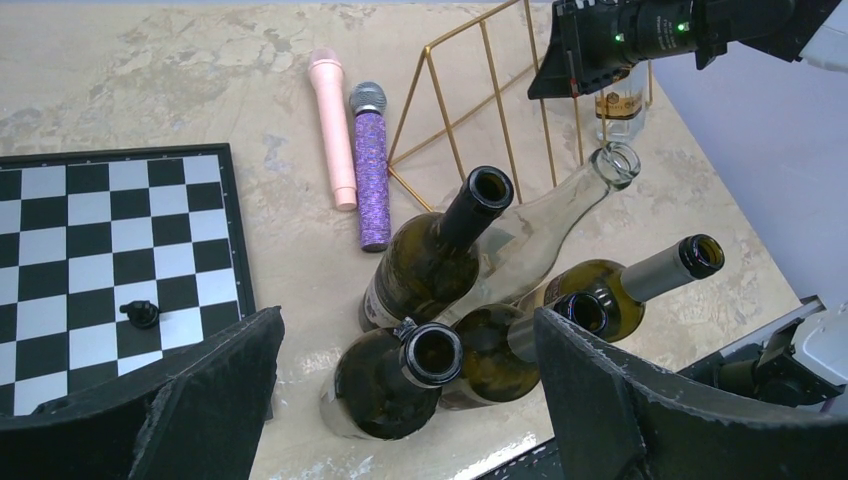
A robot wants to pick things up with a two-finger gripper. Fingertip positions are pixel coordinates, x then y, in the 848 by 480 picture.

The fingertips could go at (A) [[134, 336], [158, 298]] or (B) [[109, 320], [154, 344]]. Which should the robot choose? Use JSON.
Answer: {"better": "A", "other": "slips"}

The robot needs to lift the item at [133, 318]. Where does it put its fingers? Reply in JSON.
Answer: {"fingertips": [[140, 299], [148, 334]]}

